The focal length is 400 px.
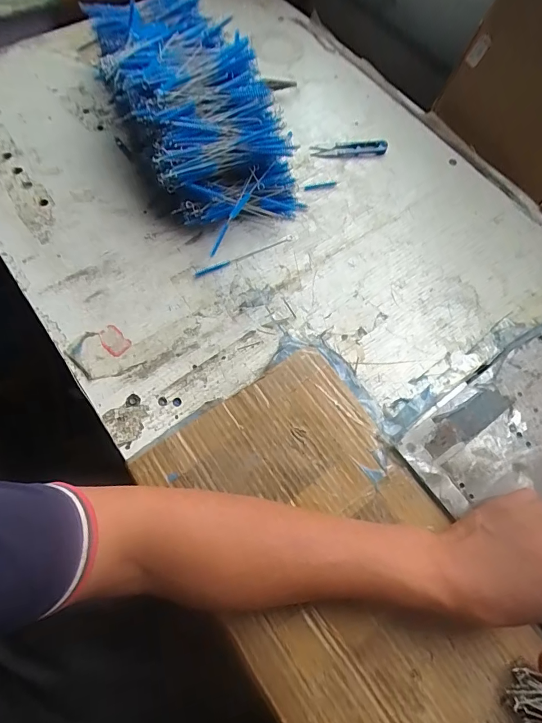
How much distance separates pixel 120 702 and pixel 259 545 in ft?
0.724

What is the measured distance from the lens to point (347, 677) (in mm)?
321

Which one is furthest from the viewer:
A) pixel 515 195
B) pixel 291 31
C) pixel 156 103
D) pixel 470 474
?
pixel 291 31

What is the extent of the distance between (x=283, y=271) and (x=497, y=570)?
13.73 inches

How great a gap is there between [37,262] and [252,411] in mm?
302

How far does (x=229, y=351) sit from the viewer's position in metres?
0.428

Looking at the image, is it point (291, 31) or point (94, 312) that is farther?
point (291, 31)

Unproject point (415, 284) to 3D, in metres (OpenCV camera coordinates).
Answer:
(0.172, -0.092, 0.479)

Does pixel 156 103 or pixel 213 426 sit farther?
pixel 156 103

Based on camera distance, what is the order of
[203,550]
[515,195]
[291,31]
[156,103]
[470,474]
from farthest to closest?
[291,31]
[515,195]
[156,103]
[470,474]
[203,550]

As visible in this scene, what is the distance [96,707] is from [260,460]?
0.256m

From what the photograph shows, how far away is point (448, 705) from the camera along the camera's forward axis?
317 mm

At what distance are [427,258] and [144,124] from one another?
36.1 cm

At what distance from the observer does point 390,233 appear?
1.659ft

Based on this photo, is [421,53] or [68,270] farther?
[421,53]

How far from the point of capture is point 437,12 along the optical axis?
27.03 inches

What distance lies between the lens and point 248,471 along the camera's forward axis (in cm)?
38.1

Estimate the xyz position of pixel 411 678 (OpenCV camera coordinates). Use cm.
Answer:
(11.2, 25.3, 32.1)

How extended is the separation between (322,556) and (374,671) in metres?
0.113

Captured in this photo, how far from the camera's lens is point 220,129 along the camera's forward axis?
0.438m

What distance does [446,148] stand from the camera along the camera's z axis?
1.875 ft

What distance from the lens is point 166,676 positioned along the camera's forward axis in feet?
1.233

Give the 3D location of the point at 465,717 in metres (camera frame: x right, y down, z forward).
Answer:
(0.153, 0.279, 0.315)
